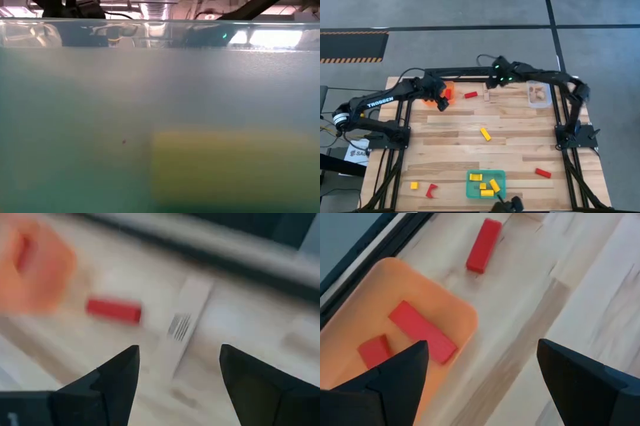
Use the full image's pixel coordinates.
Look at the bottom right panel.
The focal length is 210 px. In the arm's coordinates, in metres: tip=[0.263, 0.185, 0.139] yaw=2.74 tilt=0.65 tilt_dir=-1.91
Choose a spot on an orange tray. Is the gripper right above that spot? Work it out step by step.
Orange tray: at (353, 324)
Where the gripper would land: (477, 365)
Offset right in the image ≈ -0.143 m
Offset up in the image ≈ 0.043 m
Image right, in the arm's axes = (cos(yaw), sin(yaw)) = (cos(2.74), sin(2.74)) = (-0.920, 0.391)
Image up, in the arm's axes = (-sin(yaw), cos(yaw)) = (-0.391, -0.920)
Move = offset right × image right + offset up × image up = -0.143 × (-0.920, 0.391) + 0.043 × (-0.391, -0.920) = (0.115, -0.095) m
Target = tip + move = (0.263, 0.185) + (0.115, -0.095) = (0.378, 0.090) m
Length of the move = √(0.115² + (-0.095)²) = 0.149 m
Lined up (within 0.02 m)? 0.149 ≥ 0.02, so no
